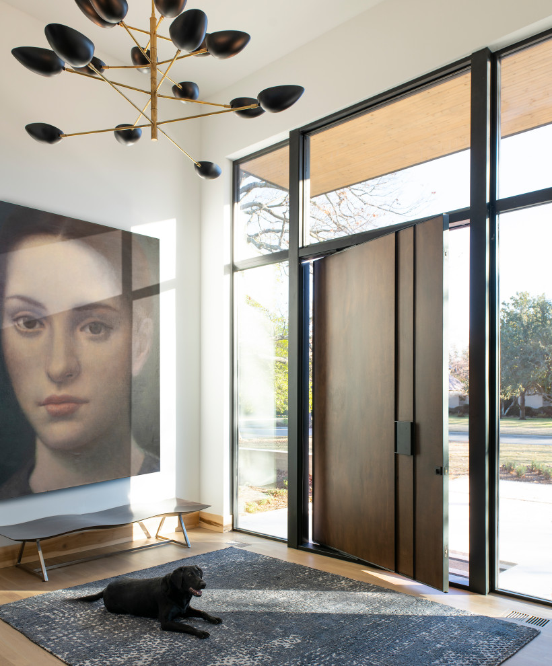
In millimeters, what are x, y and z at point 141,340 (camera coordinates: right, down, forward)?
(-1126, 59, 4637)

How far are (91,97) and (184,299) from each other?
1829 millimetres

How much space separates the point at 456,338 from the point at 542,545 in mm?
1263

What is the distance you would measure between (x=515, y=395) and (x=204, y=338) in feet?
9.34

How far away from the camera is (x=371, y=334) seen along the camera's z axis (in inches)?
148

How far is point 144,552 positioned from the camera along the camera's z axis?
416 centimetres

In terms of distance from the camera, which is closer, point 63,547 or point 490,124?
point 490,124

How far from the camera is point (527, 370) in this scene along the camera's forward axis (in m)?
3.18

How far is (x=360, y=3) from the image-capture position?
3.85m

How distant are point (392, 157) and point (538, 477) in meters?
2.27

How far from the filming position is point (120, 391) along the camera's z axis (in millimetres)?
4445

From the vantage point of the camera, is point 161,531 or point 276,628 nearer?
point 276,628

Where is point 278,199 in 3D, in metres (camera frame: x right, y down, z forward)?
(0.02, -1.14, 4.70)

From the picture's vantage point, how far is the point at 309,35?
425 centimetres

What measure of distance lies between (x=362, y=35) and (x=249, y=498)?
3.77m

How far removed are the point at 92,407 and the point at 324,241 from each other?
7.18ft

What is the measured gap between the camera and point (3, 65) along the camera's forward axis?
12.8 feet

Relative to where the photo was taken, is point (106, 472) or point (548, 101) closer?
point (548, 101)

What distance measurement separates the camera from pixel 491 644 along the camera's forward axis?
2584mm

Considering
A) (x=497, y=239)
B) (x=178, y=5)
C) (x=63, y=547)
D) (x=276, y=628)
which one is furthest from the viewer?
(x=63, y=547)

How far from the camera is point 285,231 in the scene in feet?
15.2

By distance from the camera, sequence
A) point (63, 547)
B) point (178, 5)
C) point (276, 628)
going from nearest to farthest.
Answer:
point (178, 5)
point (276, 628)
point (63, 547)

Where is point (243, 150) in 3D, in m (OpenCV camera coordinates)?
(-0.29, -1.63, 4.92)
